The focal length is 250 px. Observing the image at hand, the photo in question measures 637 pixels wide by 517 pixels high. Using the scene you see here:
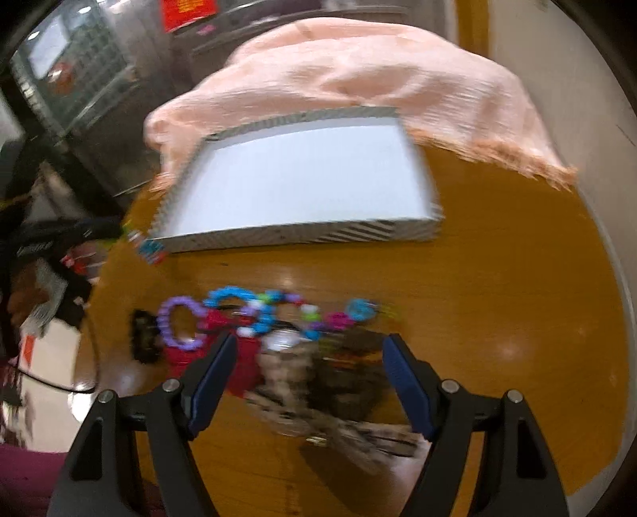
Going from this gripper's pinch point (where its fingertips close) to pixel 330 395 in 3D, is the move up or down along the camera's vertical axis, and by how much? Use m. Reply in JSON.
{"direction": "down", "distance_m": 0.048}

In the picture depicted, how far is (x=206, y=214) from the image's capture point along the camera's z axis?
304mm

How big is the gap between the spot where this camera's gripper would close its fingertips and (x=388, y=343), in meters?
0.045

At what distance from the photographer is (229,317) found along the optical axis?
8.03 inches

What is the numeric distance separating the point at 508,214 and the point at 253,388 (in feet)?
1.045

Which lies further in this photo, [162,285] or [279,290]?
[162,285]

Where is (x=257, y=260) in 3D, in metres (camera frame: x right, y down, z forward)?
(-0.053, -0.012, 0.251)

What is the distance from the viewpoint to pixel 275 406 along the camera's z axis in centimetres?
15.3

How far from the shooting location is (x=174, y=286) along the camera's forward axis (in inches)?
10.34

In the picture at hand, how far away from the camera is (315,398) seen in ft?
0.496

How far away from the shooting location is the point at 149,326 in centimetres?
23.5

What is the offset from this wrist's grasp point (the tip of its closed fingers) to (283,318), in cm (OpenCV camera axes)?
(-2.3, 0.5, 8.3)

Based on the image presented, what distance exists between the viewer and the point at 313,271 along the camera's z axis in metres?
0.230

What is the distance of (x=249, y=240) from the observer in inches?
9.73

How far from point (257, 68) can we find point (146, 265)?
1.274ft

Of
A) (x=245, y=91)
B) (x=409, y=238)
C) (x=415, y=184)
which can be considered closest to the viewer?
(x=409, y=238)

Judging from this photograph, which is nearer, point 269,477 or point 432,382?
point 432,382

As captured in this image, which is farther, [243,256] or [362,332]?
[243,256]

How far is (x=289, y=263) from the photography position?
241 millimetres

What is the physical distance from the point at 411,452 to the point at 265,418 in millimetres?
103

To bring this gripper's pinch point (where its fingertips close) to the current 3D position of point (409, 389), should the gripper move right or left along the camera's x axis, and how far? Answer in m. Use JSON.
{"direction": "right", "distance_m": 0.035}

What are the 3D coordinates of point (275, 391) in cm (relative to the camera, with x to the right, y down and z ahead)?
(-2.3, 8.4, 15.6)

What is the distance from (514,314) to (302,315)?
0.654 feet

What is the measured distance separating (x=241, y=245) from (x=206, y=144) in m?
0.250

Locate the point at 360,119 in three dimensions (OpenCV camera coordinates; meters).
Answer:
(0.081, -0.234, 0.316)

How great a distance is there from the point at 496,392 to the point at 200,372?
0.211m

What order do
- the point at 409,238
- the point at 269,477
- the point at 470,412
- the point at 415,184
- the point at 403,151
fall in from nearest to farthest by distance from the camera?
the point at 470,412 < the point at 269,477 < the point at 409,238 < the point at 415,184 < the point at 403,151
